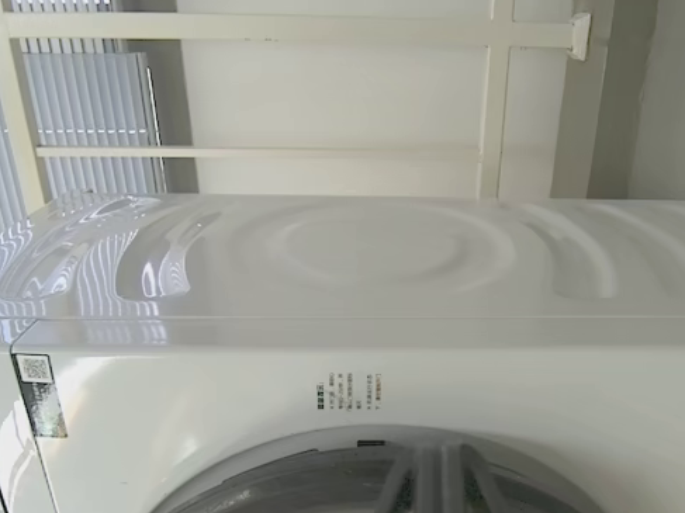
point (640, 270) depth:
0.55 m
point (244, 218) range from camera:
0.70 m
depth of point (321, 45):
1.14 m
